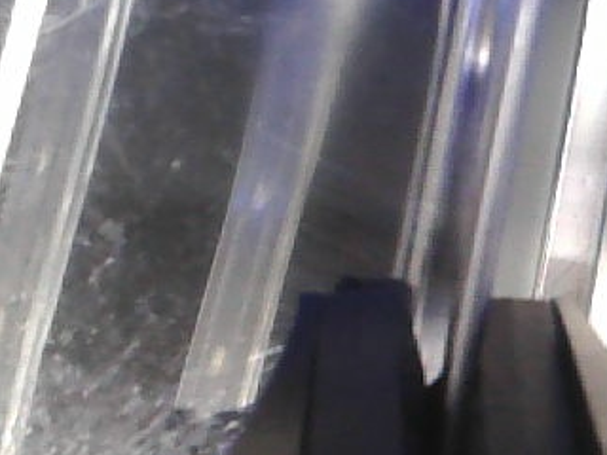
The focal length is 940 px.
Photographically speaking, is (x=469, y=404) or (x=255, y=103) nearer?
(x=469, y=404)

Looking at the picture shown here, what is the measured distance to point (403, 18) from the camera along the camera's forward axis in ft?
0.585

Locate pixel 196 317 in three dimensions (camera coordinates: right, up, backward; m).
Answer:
(-0.020, -0.017, -0.191)

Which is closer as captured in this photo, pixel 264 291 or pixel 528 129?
pixel 264 291

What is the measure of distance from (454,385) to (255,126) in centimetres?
9.3

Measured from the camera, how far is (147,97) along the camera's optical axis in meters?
0.189

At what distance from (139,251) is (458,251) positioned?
0.254ft

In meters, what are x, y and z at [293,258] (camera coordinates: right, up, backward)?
(-0.002, -0.006, -0.190)

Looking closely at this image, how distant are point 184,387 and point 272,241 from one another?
32 mm

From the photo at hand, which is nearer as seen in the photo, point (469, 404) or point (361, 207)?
point (469, 404)

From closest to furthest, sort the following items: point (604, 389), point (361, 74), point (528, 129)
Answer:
point (604, 389)
point (361, 74)
point (528, 129)

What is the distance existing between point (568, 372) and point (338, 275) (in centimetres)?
9.1

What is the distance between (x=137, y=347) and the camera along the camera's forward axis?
19.1 centimetres

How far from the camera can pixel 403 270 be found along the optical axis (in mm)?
184

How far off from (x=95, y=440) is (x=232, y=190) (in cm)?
5.3

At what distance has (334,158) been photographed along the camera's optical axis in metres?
0.186

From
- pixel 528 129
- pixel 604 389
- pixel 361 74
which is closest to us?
pixel 604 389

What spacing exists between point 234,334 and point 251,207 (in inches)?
0.99

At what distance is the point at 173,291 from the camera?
0.191m

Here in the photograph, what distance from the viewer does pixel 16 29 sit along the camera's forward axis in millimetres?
193

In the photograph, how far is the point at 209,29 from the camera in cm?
18.6

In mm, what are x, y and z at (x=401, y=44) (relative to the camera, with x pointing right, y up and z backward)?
(19, 35, -180)

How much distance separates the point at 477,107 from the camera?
0.521 feet
